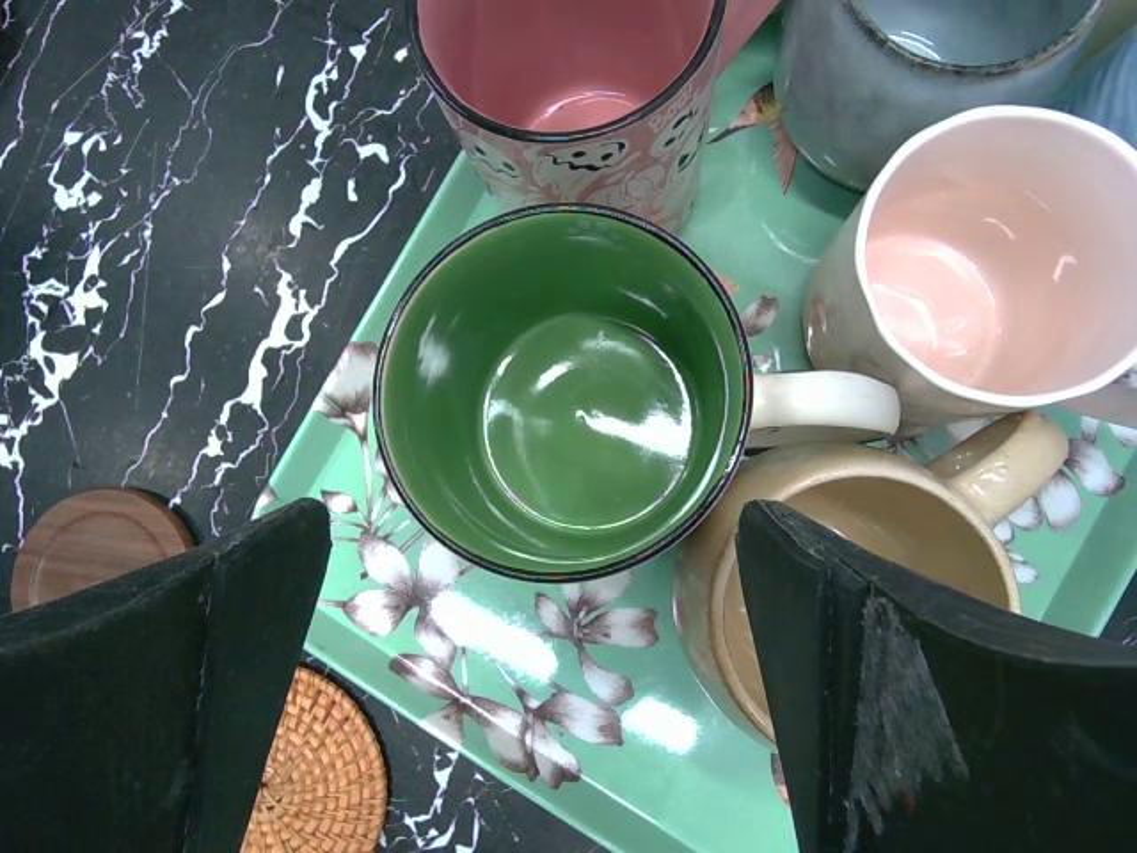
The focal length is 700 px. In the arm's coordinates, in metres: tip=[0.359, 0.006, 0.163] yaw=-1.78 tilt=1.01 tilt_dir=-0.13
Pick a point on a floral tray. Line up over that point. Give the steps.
Floral tray: at (565, 688)
Spot straight below the gripper: (583, 515)
Error right in the picture ≈ -0.009 m
Error up in the picture ≈ -0.070 m
Picture right, in the arm's axes = (cos(yaw), sin(yaw)) = (cos(-1.78), sin(-1.78)) = (-0.208, -0.978)
Picture up, in the arm's axes = (-sin(yaw), cos(yaw)) = (0.978, -0.208)
Move = error right * picture right + error up * picture up = -0.009 * (-0.208, -0.978) + (-0.070) * (0.978, -0.208) = (-0.067, 0.023) m
New position = tip + move = (0.359, 0.006) + (-0.067, 0.023) = (0.292, 0.029) m
Distance to move = sqrt((-0.067)^2 + 0.023^2) = 0.071 m
Lined up before the move (within 0.02 m)? 0.071 >= 0.02, so no
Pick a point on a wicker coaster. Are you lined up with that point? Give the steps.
Wicker coaster: at (322, 800)
Spot straight below the gripper: (583, 515)
Error right in the picture ≈ -0.113 m
Error up in the picture ≈ -0.120 m
Picture right, in the arm's axes = (cos(yaw), sin(yaw)) = (cos(-1.78), sin(-1.78)) = (-0.208, -0.978)
Picture up, in the arm's axes = (-sin(yaw), cos(yaw)) = (0.978, -0.208)
Move = error right * picture right + error up * picture up = -0.113 * (-0.208, -0.978) + (-0.120) * (0.978, -0.208) = (-0.094, 0.135) m
New position = tip + move = (0.359, 0.006) + (-0.094, 0.135) = (0.265, 0.141) m
Distance to move = sqrt((-0.094)^2 + 0.135^2) = 0.165 m
Lined up (within 0.02 m)? 0.165 >= 0.02, so no
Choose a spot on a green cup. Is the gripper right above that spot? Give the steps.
Green cup: at (565, 413)
Spot straight below the gripper: (583, 515)
Error right in the picture ≈ -0.007 m
Error up in the picture ≈ 0.041 m
Picture right, in the arm's axes = (cos(yaw), sin(yaw)) = (cos(-1.78), sin(-1.78)) = (-0.208, -0.978)
Picture up, in the arm's axes = (-sin(yaw), cos(yaw)) = (0.978, -0.208)
Move = error right * picture right + error up * picture up = -0.007 * (-0.208, -0.978) + 0.041 * (0.978, -0.208) = (0.042, -0.002) m
New position = tip + move = (0.359, 0.006) + (0.042, -0.002) = (0.401, 0.004) m
Distance to move = sqrt(0.042^2 + (-0.002)^2) = 0.042 m
Lined up (within 0.02 m)? 0.042 >= 0.02, so no
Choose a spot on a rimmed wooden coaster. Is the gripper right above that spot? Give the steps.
Rimmed wooden coaster: at (100, 534)
Spot straight below the gripper: (583, 515)
Error right in the picture ≈ -0.219 m
Error up in the picture ≈ -0.008 m
Picture right, in the arm's axes = (cos(yaw), sin(yaw)) = (cos(-1.78), sin(-1.78)) = (-0.208, -0.978)
Picture up, in the arm's axes = (-sin(yaw), cos(yaw)) = (0.978, -0.208)
Move = error right * picture right + error up * picture up = -0.219 * (-0.208, -0.978) + (-0.008) * (0.978, -0.208) = (0.038, 0.216) m
New position = tip + move = (0.359, 0.006) + (0.038, 0.216) = (0.397, 0.222) m
Distance to move = sqrt(0.038^2 + 0.216^2) = 0.219 m
Lined up (within 0.02 m)? 0.219 >= 0.02, so no
